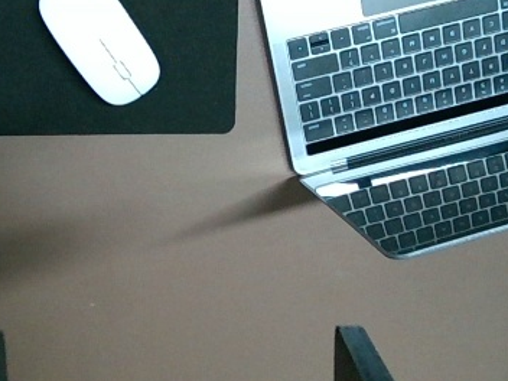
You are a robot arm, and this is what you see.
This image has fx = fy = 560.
The forward offset of the laptop from the gripper's fingertips along the approach axis is 32.7 centimeters.
The horizontal offset in the image from the tool tip to the laptop is 20.2 centimeters right.
In the tool frame, the up-or-down offset from the tool line to the laptop is 12.7 centimeters up.
